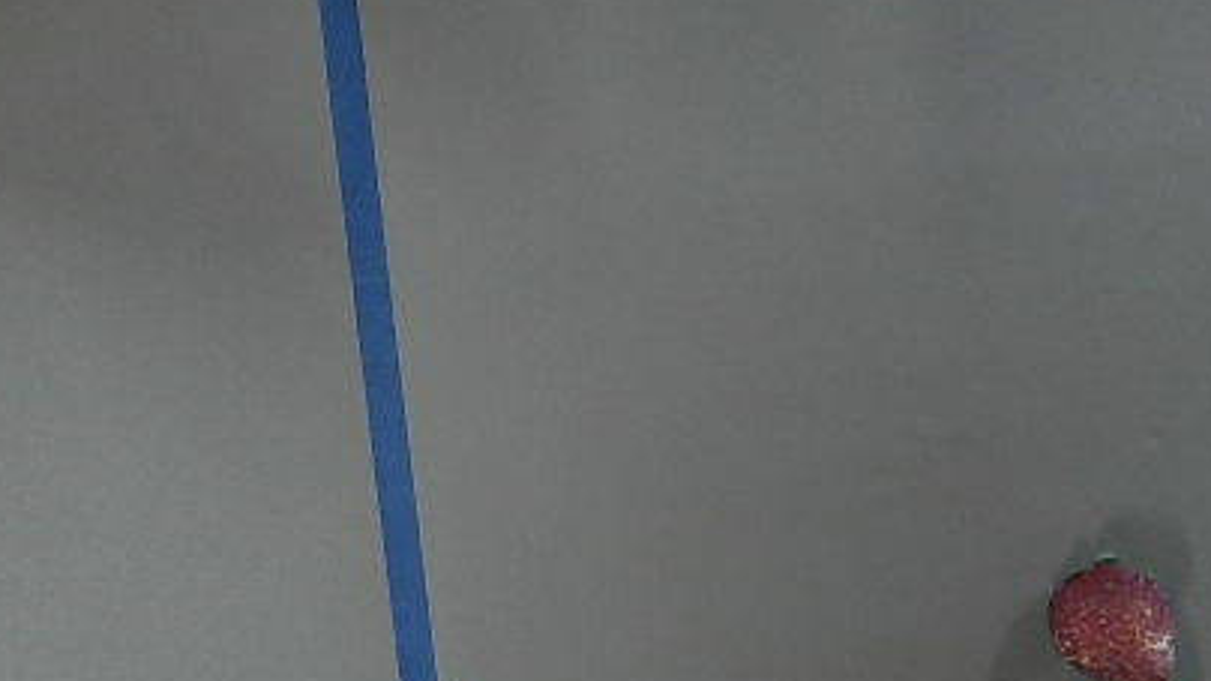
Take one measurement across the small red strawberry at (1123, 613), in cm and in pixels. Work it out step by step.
Physical size ≈ 2.8 cm
Edge pixels: (1092, 673), (1143, 578)
Size in the image = √((1143 - 1092)² + (673 - 578)²) = 108 px
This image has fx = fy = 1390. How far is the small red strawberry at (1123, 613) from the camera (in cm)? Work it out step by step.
Depth = focal length · physical size / size in the image = 1390 · 2.8 / 108 = 36.0 cm
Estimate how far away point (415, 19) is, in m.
0.361
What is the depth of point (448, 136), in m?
0.363
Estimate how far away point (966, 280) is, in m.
0.373
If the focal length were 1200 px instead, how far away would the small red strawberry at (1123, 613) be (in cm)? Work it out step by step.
Depth = focal length · physical size / size in the image = 1200 · 2.8 / 108 = 31.1 cm
